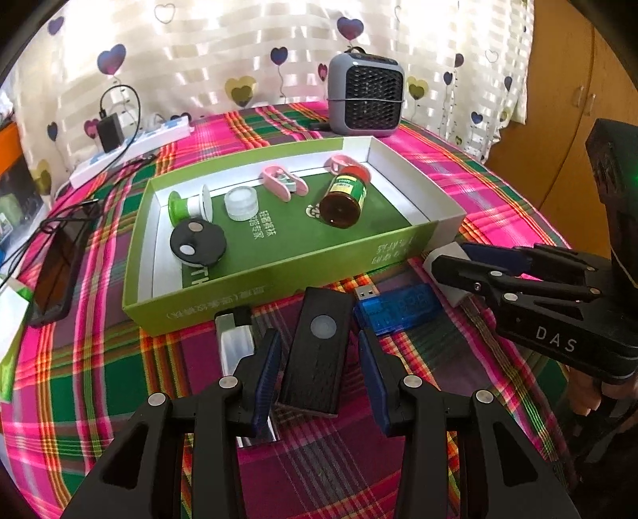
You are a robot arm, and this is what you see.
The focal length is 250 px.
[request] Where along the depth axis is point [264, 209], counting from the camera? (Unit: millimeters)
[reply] ~201mm
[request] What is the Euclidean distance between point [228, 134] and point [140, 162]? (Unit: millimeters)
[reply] ~150mm
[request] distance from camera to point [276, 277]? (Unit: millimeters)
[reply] ~129mm
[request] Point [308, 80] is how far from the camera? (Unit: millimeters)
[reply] ~432mm
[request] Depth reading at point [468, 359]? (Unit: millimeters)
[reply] ~127mm
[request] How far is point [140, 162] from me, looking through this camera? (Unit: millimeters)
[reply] ~281mm
